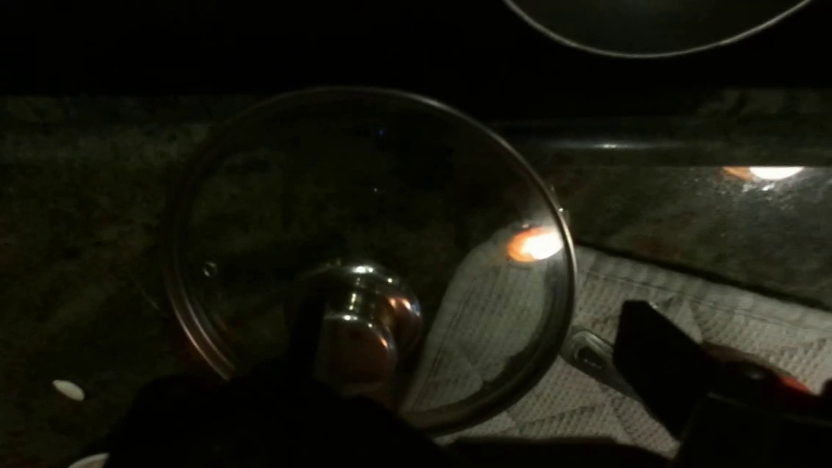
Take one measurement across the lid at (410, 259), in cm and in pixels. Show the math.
True size ~ 18.2 cm
Edge pixels: (172, 197), (573, 302)
Size in pixels = sqrt((573 - 172)**2 + (302 - 197)**2) = 415 px
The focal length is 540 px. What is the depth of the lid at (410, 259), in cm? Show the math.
Depth = focal length * true size / size in pixels = 540 * 18.2 / 415 = 23.7 cm
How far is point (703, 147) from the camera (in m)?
0.215
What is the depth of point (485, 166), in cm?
21.6
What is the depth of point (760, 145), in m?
0.213
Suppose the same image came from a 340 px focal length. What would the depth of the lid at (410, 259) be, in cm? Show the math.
Depth = focal length * true size / size in pixels = 340 * 18.2 / 415 = 14.9 cm
